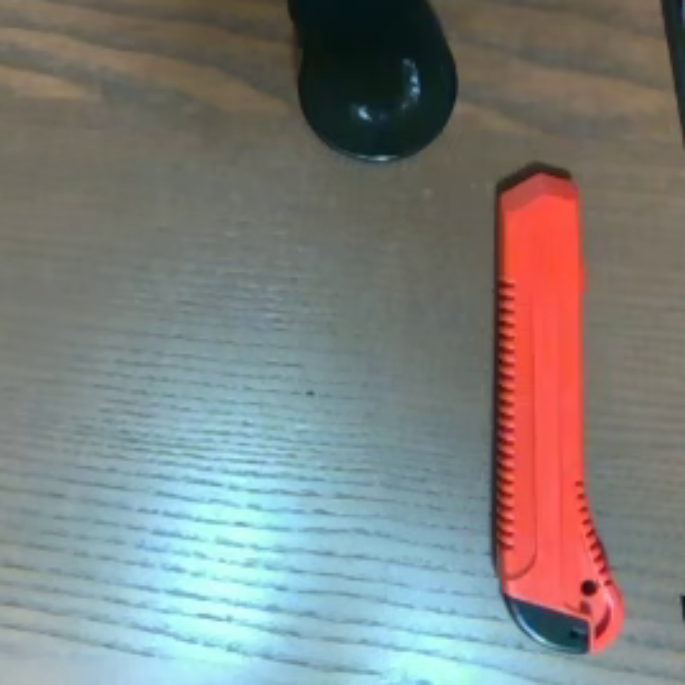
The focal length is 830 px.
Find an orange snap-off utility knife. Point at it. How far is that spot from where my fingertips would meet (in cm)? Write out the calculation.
Where the fingertips would meet: pixel (295, 556), depth ≈ 9.5 cm
Orange snap-off utility knife: pixel (561, 592), depth ≈ 25.4 cm
Ahead = object depth - fingertip depth = 25.4 - 9.5 = 15.9 cm
Right of the fingertips ≈ 8.0 cm
Down from the fingertips ≈ 6.7 cm
Straight-line distance = √(ahead² + right² + down²) = √(15.9² + 8.0² + 6.7²) = 19.0 cm
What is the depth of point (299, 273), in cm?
26.4
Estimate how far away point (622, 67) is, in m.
0.257
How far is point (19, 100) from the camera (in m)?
0.262
